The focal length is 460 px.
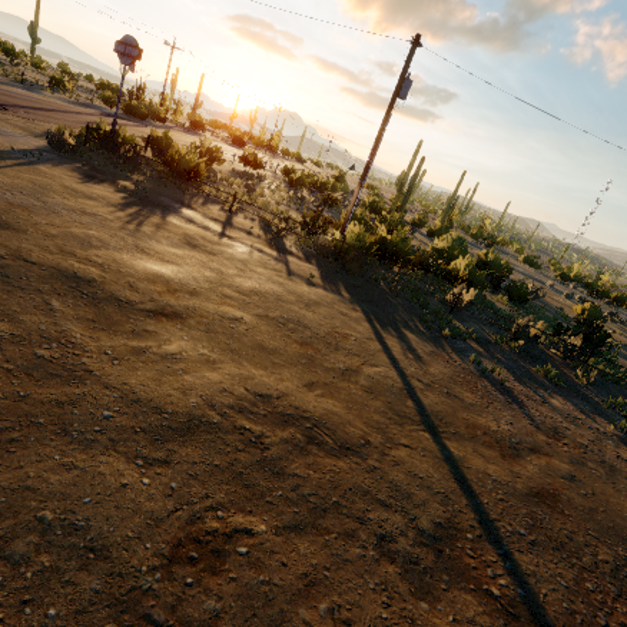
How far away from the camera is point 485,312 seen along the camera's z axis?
21.0 m

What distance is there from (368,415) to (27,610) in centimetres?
549

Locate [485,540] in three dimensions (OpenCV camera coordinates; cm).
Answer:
(223, 295, 575)

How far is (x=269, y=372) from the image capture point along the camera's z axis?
25.4ft

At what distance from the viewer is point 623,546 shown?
6.93 metres

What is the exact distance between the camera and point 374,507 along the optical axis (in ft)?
18.1

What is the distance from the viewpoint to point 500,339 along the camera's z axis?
16173 mm

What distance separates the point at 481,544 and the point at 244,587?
10.8 feet

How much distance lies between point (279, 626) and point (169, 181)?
2043cm

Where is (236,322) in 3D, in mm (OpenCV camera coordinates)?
(-1546, 215, 9185)

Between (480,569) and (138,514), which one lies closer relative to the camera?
(138,514)

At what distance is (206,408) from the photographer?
6053 mm

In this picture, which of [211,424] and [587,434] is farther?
[587,434]

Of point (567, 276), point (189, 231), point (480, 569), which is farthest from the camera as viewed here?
point (567, 276)

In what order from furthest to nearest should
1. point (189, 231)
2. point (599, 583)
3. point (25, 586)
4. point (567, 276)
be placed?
point (567, 276) > point (189, 231) > point (599, 583) > point (25, 586)

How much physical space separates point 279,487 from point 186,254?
825cm

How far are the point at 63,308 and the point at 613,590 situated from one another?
876 centimetres

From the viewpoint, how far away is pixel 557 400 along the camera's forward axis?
12831 millimetres

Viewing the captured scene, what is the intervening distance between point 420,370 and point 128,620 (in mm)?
8454

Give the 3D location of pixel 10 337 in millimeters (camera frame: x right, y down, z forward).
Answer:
(-4008, 327, 5963)

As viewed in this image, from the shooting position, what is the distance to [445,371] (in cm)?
1142

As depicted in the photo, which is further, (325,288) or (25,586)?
(325,288)

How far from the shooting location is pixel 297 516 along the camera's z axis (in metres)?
4.91
